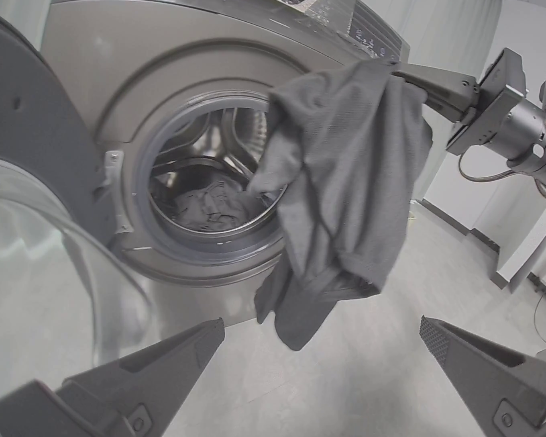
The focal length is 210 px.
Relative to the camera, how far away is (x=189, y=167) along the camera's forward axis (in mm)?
594

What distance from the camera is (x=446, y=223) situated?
74.20 inches

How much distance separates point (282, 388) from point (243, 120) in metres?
0.760

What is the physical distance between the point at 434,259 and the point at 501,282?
716mm

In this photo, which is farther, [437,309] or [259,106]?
[437,309]

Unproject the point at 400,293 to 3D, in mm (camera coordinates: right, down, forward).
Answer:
(609, 378, 868)

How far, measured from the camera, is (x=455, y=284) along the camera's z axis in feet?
3.237

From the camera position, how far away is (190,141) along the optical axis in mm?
547

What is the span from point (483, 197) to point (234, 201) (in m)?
2.463

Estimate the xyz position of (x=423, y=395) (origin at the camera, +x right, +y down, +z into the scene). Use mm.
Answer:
(474, 618, 455)

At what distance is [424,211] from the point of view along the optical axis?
2005mm

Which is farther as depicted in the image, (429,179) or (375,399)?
(429,179)

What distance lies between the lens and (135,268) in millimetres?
350

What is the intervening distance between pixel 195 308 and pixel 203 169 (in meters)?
0.381

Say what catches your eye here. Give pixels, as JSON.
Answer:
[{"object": "hanging garment", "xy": [343, 165]}]

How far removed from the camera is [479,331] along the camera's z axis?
26.60 inches

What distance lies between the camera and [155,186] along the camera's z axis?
58.4 cm

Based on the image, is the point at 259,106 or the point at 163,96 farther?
the point at 259,106
